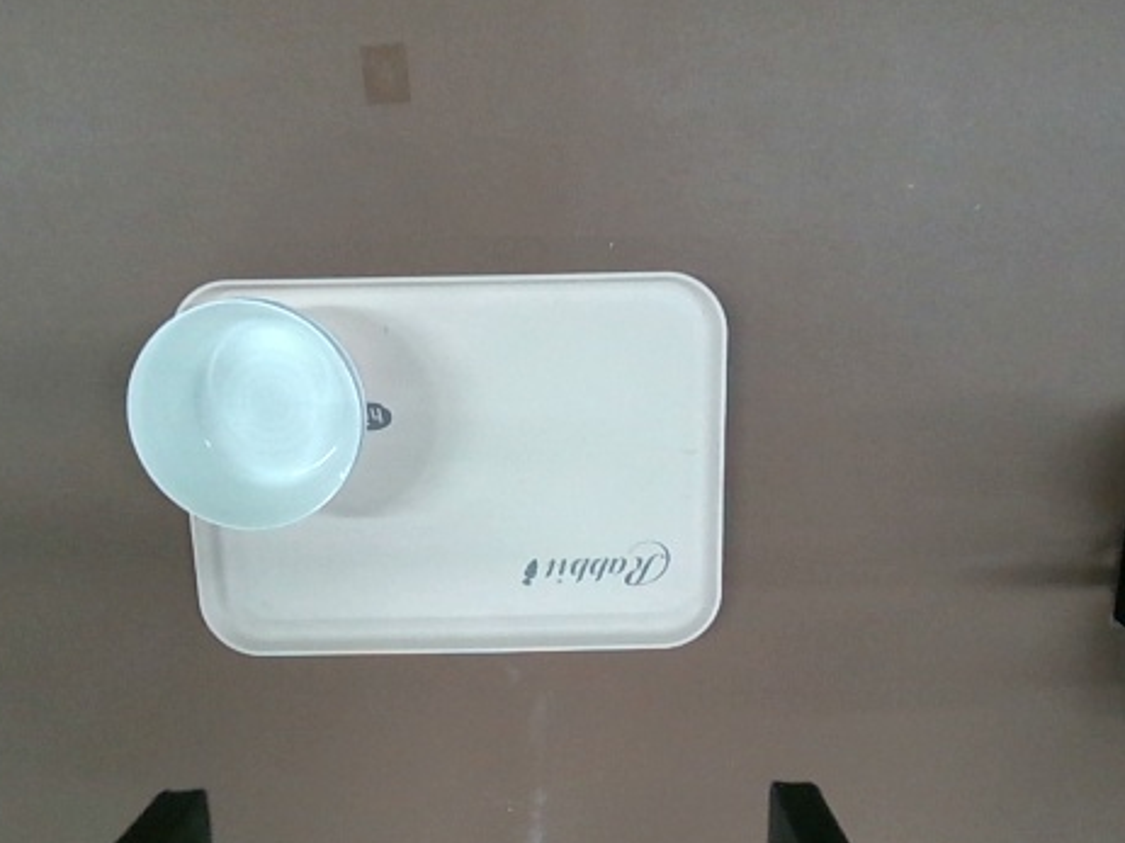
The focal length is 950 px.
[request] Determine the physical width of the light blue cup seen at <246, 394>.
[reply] 11.8 centimeters
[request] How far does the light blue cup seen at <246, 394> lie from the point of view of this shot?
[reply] 51.7 centimeters
